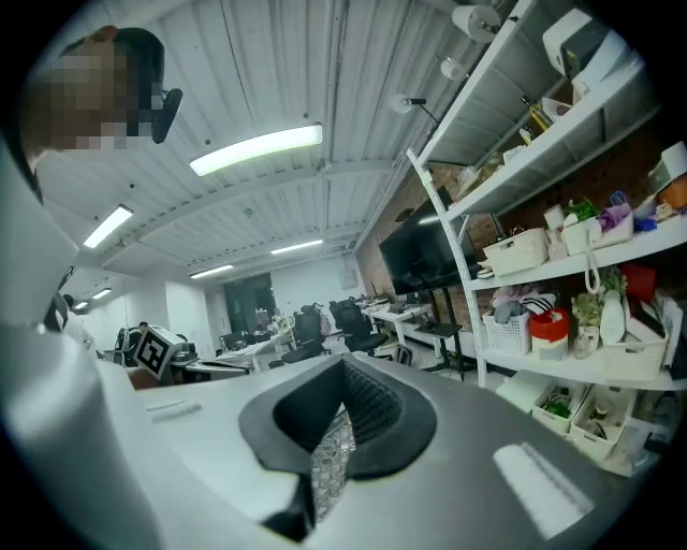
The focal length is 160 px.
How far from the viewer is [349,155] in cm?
189.9

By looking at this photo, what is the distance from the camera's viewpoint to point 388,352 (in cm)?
259.3

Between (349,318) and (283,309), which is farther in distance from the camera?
(283,309)

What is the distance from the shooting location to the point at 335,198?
281.1 centimetres

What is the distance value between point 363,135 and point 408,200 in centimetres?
106.8

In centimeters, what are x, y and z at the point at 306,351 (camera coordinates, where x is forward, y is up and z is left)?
(226.4, -114.6, 55.5)

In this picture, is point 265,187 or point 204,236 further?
point 204,236

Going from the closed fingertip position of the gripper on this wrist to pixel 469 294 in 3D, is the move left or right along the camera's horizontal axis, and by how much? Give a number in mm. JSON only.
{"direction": "right", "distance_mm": 741}

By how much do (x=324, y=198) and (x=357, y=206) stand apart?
976 millimetres

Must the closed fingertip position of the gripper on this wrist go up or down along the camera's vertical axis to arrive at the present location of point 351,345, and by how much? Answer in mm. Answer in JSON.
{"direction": "down", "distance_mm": 969}

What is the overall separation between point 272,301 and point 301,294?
966mm

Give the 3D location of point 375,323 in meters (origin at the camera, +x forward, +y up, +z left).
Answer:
(2.988, -0.926, -0.605)

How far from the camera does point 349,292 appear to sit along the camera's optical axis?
4.864m

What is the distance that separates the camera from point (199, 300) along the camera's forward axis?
3.682m

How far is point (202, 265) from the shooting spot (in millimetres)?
3434

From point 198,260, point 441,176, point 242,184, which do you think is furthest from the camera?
point 198,260

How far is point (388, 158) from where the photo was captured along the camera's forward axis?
6.860ft

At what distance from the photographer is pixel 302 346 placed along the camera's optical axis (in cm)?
233.9

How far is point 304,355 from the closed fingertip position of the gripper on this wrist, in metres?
2.423

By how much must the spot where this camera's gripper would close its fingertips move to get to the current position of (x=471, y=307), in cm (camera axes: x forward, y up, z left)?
(69.0, -13.7, -76.1)

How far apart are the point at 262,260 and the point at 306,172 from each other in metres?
3.142

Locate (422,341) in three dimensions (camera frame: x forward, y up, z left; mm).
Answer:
(2470, -1110, -1334)

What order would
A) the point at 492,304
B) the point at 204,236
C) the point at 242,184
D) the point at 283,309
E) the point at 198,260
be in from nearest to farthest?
the point at 492,304
the point at 242,184
the point at 204,236
the point at 198,260
the point at 283,309

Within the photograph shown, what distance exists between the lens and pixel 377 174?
2.403 m

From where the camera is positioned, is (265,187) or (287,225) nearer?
(265,187)

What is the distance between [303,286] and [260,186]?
3286 millimetres

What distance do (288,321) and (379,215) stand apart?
11.305 ft
